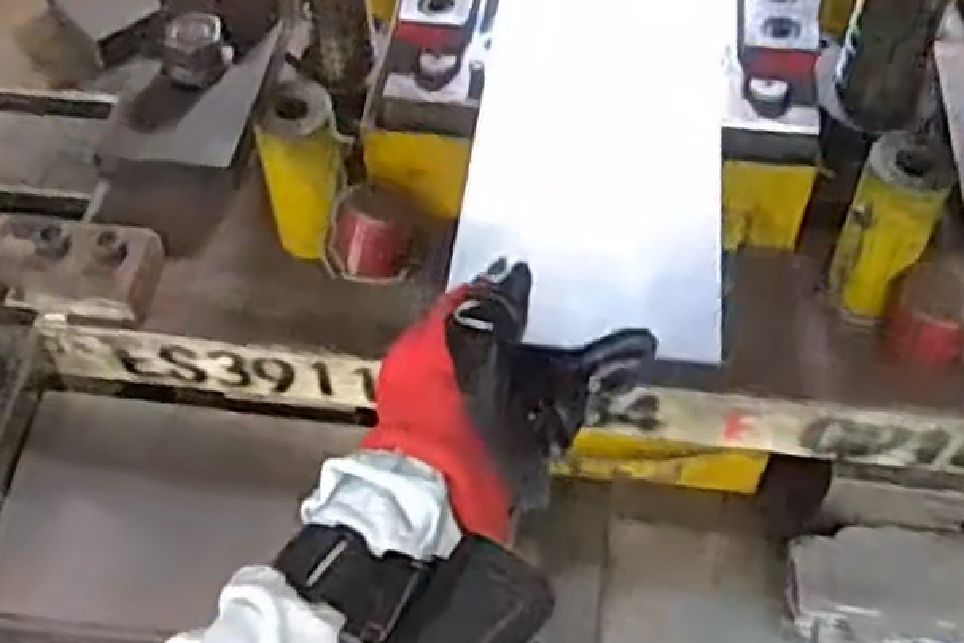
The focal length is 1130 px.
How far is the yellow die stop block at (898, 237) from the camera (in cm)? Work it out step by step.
Edges: (925, 133), (853, 322)
Actual span ≈ 10.1 cm
Apparent span = √((925 − 853)² + (322 − 133)²) = 202 px
Depth = focal length × actual span ÷ apparent span = 1130 × 10.1 ÷ 202 = 56.5 cm
